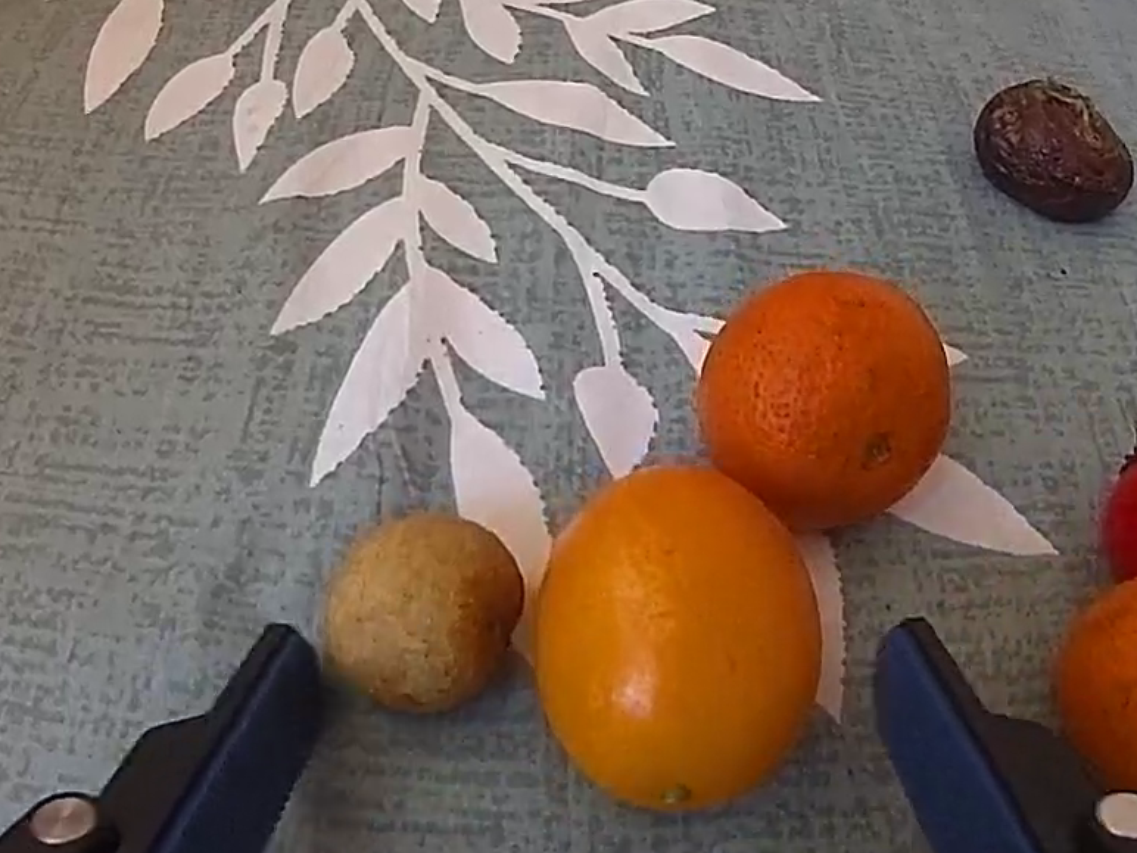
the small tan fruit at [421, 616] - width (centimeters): 2.4
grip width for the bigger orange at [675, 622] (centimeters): 3.4
